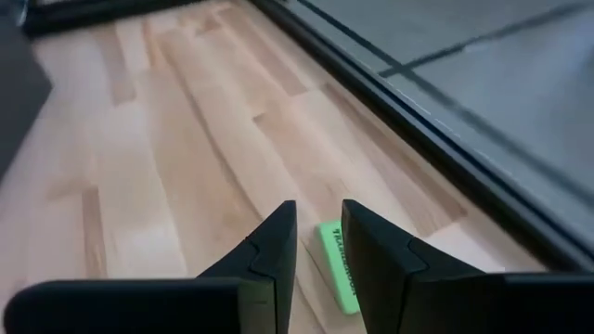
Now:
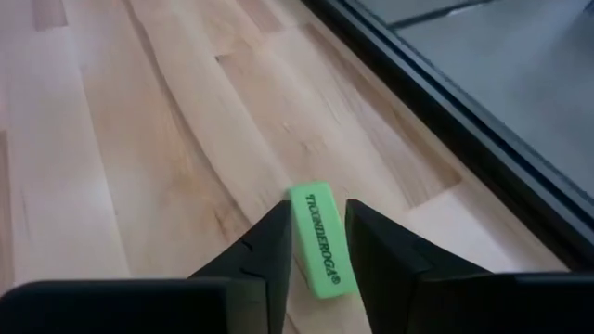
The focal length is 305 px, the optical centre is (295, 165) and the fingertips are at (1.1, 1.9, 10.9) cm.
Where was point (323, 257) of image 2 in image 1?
[349, 280]
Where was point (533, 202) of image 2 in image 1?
[531, 233]
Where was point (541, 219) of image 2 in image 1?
[541, 247]
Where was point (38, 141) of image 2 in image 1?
[119, 194]
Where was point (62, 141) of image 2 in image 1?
[138, 193]
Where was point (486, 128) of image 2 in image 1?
[483, 168]
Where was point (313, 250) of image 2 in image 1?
[340, 274]
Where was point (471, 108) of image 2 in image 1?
[469, 151]
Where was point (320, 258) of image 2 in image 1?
[347, 281]
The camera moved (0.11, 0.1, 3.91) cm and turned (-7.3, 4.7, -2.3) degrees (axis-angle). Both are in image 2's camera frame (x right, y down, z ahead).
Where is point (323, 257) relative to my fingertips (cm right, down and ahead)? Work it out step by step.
Match in image 1: (349, 280)
Lens distortion: small
With the camera's turn undone = (349, 280) rotated by (7.3, -4.7, 2.3) degrees = (318, 238)
Parallax in y = 238 - 257 = -19 px
Pixels from centre = 238 - 165 = 73 px
Depth = (focal length · move down - pixels from centre · move ahead) / parallax = (305 · 0.1 - 73 · 3.91) / (-19) = (30.5 - 285.43) / (-19) = -254.93 / (-19) = 13.4 cm
Right of the camera = (x - centre x) · depth / focal length = (323 - 295) · 13.4 / 305 = 1.2 cm
Down from the camera = (y - centre y) · depth / focal length = (257 - 165) · 13.4 / 305 = 4.0 cm
From the fingertips = (right, down, depth) - fingertips = (1.2, 4.0, 13.4) - (1.1, 1.9, 10.9) = (0.1, 2.1, 2.5) cm
Between the fingers? no
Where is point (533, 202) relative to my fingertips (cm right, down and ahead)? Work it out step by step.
Match in image 1: (531, 233)
Lens distortion: small
With the camera's turn undone = (531, 233) rotated by (7.3, -4.7, 2.3) degrees = (487, 199)
Parallax in x = 487 - 533 = -46 px
Pixels from centre = 487 - 295 = 192 px
Depth = (focal length · move right - pixels from centre · move ahead) / parallax = (305 · 0.11 - 192 · 3.91) / (-46) = (33.55 - 750.72) / (-46) = -717.17 / (-46) = 15.6 cm
Right of the camera ≈ 12.4 cm
Down from the camera ≈ 2.0 cm
From the fingertips = (right, down, depth) - fingertips = (12.4, 2.0, 15.6) - (1.1, 1.9, 10.9) = (11.3, 0.1, 4.7) cm
Between the fingers? no
